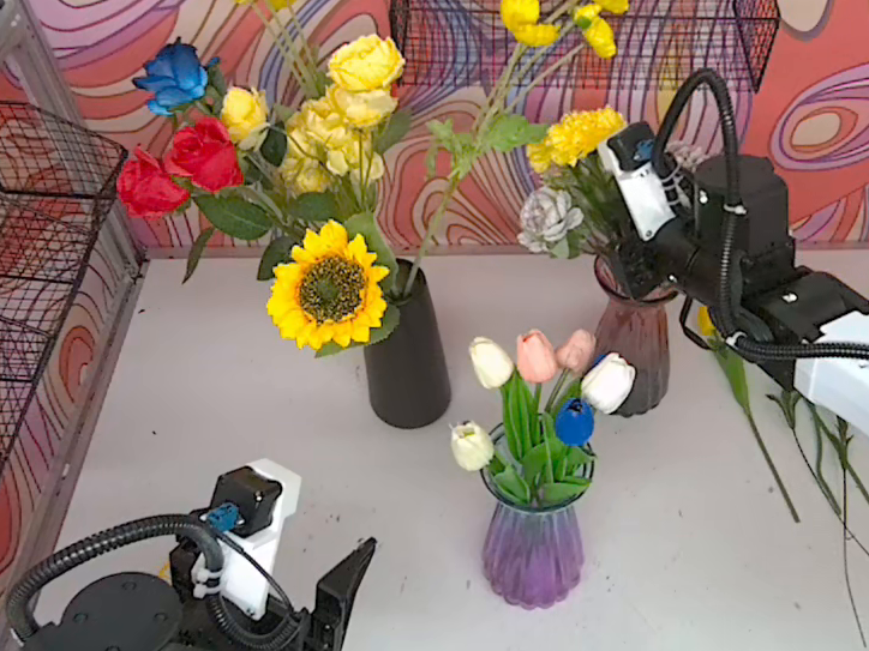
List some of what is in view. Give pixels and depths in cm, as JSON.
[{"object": "sunflower", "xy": [325, 296], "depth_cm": 66.7}, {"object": "purple glass tulip vase", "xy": [531, 561], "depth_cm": 96.5}, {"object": "blue tulip", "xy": [577, 419], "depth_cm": 67.6}, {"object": "black vase", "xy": [408, 367], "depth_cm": 98.6}, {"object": "tulip bunch", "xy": [550, 395], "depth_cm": 77.8}, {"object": "mixed rose bouquet", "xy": [246, 169], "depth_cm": 70.8}]
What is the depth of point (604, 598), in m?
0.911
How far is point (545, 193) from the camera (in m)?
0.874
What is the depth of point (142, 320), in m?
1.157
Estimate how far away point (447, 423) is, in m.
1.055
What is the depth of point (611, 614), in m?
0.906
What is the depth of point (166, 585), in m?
0.464
